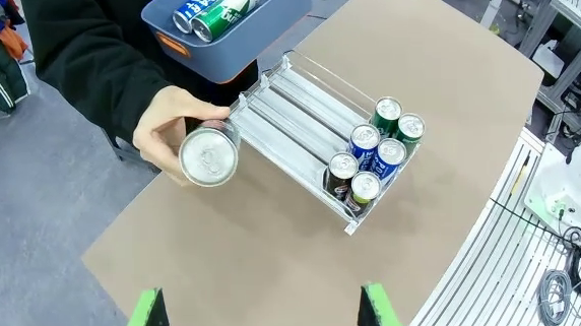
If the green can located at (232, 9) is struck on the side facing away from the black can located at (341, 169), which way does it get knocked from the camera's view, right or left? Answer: Right.
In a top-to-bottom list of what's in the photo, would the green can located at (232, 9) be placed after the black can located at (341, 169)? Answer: No.
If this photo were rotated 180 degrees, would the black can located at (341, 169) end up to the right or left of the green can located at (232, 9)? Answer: Left.
